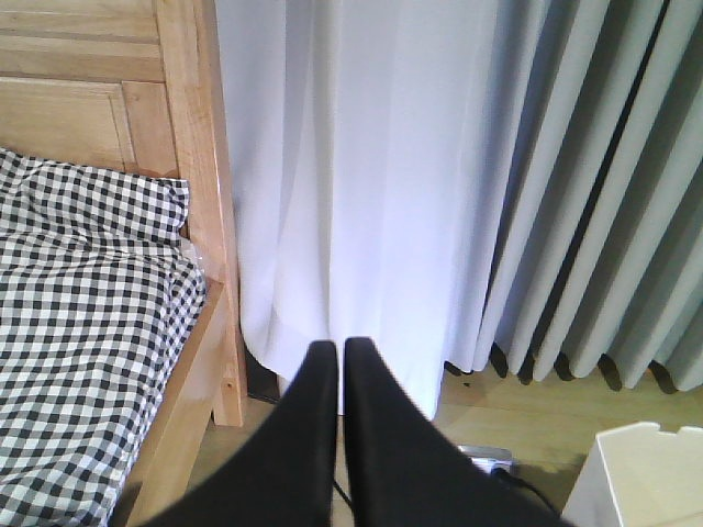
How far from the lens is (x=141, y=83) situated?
77.7 centimetres

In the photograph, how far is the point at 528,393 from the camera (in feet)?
4.300

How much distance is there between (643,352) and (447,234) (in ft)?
2.062

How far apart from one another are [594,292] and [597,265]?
6.6 cm

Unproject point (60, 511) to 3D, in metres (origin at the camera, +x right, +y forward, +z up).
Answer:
(-0.259, 0.509, -0.252)

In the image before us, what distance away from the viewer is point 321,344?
0.112 metres

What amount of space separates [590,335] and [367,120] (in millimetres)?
755

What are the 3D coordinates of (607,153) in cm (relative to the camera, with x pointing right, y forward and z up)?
(48.7, 99.7, 15.8)

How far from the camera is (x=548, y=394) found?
4.297ft

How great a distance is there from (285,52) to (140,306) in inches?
18.00

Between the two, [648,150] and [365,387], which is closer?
[365,387]

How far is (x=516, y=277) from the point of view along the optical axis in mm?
1208

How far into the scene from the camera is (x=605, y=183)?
0.999 metres

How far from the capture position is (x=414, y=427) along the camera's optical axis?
0.082m

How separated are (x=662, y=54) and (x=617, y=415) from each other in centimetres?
81.7

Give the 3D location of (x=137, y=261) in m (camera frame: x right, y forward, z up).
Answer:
(-0.280, 0.757, -0.030)

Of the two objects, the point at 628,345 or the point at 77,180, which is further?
the point at 628,345

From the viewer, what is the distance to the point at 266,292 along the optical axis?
1021mm

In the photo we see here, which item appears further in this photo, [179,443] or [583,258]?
[583,258]

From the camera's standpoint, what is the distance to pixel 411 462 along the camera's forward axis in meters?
0.072

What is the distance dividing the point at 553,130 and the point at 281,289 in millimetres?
563

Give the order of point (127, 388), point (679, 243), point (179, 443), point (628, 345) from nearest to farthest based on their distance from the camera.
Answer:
point (127, 388), point (179, 443), point (679, 243), point (628, 345)

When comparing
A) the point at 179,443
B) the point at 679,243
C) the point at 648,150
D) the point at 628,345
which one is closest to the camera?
the point at 179,443
